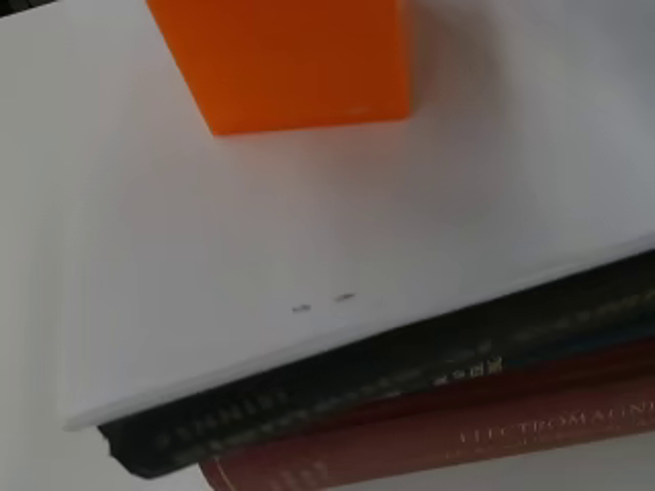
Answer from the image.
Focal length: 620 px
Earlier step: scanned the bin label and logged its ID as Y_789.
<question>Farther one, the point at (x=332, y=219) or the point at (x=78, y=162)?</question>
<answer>point at (x=78, y=162)</answer>
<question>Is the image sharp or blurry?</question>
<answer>Blurry, soft focus</answer>
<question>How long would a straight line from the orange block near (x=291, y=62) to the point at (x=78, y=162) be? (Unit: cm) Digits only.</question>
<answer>25.6</answer>
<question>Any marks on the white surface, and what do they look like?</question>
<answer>Two small dark smudges</answer>
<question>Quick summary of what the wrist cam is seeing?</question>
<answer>An orange block sits on a white surface on top of a stack of dark and reddish books, seen at a tilt.</answer>
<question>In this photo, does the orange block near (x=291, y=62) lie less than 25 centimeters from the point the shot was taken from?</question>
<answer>yes</answer>
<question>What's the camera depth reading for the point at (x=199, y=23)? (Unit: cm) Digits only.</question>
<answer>13.2</answer>
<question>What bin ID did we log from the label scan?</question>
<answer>Y_789</answer>
